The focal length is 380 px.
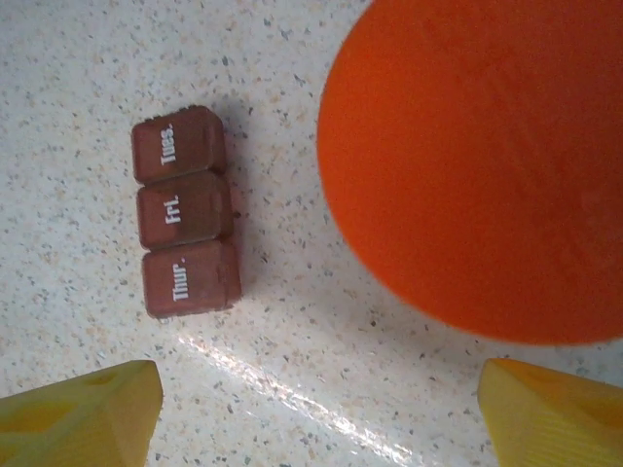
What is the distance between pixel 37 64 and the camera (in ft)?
0.72

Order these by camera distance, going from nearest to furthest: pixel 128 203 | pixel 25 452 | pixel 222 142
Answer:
pixel 25 452 < pixel 222 142 < pixel 128 203

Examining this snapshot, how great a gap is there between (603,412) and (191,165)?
14.8 cm

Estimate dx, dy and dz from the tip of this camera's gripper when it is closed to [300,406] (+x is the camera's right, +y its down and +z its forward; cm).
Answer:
(-0.7, 3.6, 6.5)

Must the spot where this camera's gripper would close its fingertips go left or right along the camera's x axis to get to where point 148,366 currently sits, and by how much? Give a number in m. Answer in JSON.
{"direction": "left", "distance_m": 0.039}

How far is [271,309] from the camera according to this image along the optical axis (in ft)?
0.54

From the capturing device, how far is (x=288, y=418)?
15.9cm

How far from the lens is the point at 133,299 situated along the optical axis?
0.19 m

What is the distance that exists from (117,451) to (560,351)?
0.14 meters

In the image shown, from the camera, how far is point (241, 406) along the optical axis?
0.544 ft

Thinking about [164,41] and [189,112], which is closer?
[189,112]

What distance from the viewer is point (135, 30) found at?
19.9cm

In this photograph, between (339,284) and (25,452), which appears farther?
(339,284)

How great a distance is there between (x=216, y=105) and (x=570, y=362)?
18.0cm

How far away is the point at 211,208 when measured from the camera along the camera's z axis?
153 mm

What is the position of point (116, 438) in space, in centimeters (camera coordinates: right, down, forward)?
(-3.9, 3.9, 7.4)

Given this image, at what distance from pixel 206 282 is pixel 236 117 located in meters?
0.08

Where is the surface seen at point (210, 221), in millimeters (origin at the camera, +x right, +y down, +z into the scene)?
(-41, -6, 152)

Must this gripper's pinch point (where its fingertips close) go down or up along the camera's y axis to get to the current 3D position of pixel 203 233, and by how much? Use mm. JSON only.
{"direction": "up", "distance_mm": 36}

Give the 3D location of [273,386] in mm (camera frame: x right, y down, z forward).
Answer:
(-17, 64, 162)

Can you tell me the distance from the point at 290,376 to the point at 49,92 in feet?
0.68

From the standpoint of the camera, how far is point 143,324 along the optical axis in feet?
0.60

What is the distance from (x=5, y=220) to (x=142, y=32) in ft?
0.43

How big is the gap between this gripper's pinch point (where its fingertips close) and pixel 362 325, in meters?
0.06

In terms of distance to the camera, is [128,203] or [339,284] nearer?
[339,284]

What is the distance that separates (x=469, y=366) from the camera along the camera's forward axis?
0.462 feet

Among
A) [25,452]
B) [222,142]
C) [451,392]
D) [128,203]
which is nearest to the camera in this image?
[25,452]
